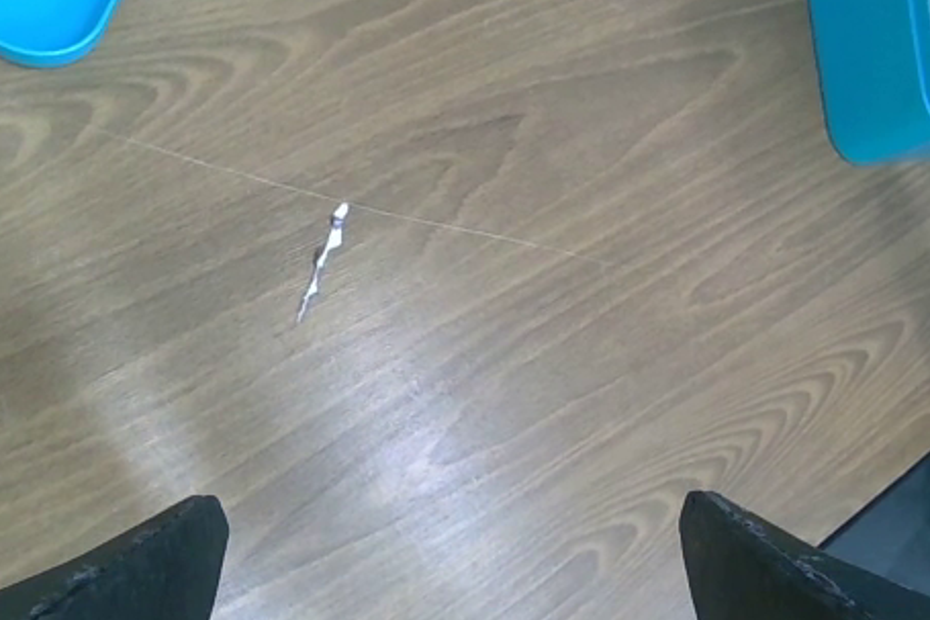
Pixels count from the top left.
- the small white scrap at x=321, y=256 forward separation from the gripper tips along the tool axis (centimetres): 15
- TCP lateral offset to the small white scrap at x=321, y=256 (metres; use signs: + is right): -0.05
